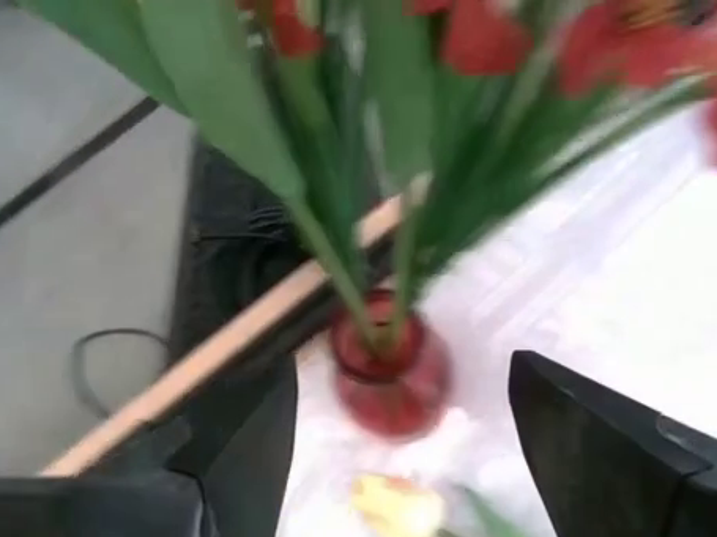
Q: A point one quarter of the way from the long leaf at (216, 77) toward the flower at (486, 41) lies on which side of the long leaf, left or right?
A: right
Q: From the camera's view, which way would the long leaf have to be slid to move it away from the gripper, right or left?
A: left
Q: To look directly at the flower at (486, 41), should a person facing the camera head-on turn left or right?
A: left
